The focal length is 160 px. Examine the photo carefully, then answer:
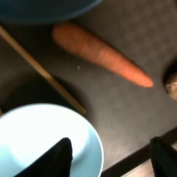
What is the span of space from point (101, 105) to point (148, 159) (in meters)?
0.098

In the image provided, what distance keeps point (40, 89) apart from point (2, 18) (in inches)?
3.30

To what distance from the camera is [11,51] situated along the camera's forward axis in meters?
0.195

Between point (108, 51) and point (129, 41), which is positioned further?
point (129, 41)

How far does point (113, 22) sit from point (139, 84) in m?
0.084

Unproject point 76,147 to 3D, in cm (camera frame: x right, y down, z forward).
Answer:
(-1.4, 7.4, 20.3)

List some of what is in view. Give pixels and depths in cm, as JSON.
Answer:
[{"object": "chopsticks", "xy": [31, 64], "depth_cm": 19.7}, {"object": "bowl", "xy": [26, 142], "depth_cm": 20.1}, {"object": "carrot", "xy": [100, 54], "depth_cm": 17.6}]

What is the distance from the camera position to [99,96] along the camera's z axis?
20.7 centimetres

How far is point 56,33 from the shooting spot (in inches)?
6.83

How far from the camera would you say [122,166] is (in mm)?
217

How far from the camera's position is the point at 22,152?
20.2 centimetres

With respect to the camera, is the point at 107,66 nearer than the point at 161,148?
No

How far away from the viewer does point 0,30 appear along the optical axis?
0.191 meters

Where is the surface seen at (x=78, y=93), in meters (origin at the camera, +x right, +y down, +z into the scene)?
(-0.012, 0.006, 0.205)

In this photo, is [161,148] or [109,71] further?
[109,71]

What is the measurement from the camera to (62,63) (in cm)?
20.0

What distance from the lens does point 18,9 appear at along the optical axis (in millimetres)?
167

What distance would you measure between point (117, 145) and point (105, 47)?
0.132 metres
